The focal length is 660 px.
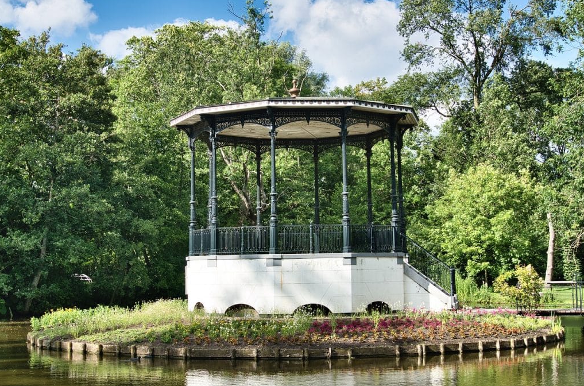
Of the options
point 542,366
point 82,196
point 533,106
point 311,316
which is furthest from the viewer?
point 533,106

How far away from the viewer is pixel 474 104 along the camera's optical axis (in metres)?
45.7

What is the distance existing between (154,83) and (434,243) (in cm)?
2406

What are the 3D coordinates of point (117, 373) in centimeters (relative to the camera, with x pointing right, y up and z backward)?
(-406, -418, -1529)

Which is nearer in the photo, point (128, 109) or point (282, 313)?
point (282, 313)

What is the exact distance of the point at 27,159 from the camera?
36.1 meters

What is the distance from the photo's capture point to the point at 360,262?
21735 millimetres

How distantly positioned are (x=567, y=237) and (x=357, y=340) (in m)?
21.2

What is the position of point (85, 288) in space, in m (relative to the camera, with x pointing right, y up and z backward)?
(-12.30, -5.69, -39.15)

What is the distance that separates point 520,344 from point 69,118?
30.1 metres

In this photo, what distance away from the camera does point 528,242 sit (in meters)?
33.8

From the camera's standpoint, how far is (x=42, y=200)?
36.3m

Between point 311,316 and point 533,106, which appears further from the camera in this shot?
point 533,106

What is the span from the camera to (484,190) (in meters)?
34.6

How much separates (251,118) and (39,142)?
62.0 feet

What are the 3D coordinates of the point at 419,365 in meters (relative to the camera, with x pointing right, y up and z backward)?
(3.04, -4.11, -15.71)

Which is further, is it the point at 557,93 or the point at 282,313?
the point at 557,93

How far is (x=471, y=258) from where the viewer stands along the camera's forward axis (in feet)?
120

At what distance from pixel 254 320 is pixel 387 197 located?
2290cm

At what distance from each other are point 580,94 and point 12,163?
30.9m

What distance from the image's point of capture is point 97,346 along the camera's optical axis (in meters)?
18.8

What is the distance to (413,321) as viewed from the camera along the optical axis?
19470 mm

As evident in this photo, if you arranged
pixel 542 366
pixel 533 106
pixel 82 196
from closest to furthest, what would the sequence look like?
1. pixel 542 366
2. pixel 82 196
3. pixel 533 106
